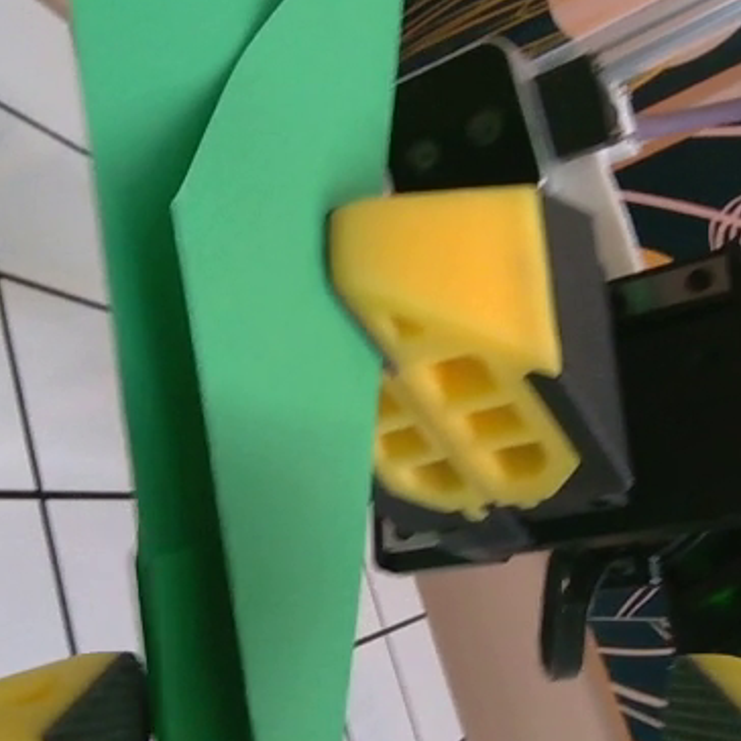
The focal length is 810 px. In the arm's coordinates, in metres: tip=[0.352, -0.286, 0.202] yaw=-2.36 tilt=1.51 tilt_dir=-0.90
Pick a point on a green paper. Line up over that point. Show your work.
Green paper: at (298, 137)
Spot straight below the gripper: (274, 733)
Offset right in the picture: about -0.050 m, after correcting for the viewing angle (in raw pixels, the point is right of the landing spot)
Offset up in the picture: about 0.059 m
Picture right, in the arm's axes = (cos(yaw), sin(yaw)) = (cos(-2.36), sin(-2.36)) = (-0.710, -0.704)
Picture up, in the arm's axes = (-sin(yaw), cos(yaw)) = (0.704, -0.710)
Move = offset right * picture right + offset up * picture up = -0.050 * (-0.710, -0.704) + 0.059 * (0.704, -0.710) = (0.077, -0.007) m
New position = tip + move = (0.352, -0.286) + (0.077, -0.007) = (0.429, -0.293) m
Length of the move = sqrt(0.077^2 + (-0.007)^2) = 0.077 m
Lined up already (within 0.02 m)? 0.077 >= 0.02, so no
